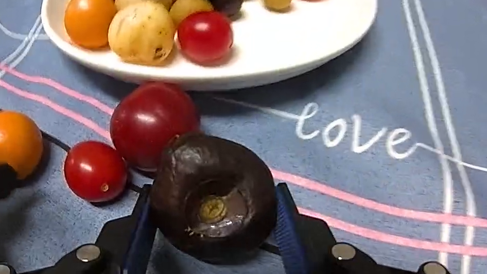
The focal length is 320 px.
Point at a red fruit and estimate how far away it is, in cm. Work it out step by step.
Position in the image: (157, 112)
Edges: (119, 153), (184, 92)
Size in pixels = √((184 - 119)² + (153 - 92)²) = 89 px
True size ≈ 4.0 cm
Distance from the camera = focal length · true size / size in pixels = 320 · 4.0 / 89 = 14.4 cm
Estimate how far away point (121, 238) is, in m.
0.09
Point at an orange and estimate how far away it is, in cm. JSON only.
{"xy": [8, 137], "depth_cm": 13.0}
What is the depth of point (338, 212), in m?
0.13
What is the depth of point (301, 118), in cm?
16.8
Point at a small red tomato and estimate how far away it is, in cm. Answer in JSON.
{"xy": [93, 167], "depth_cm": 12.7}
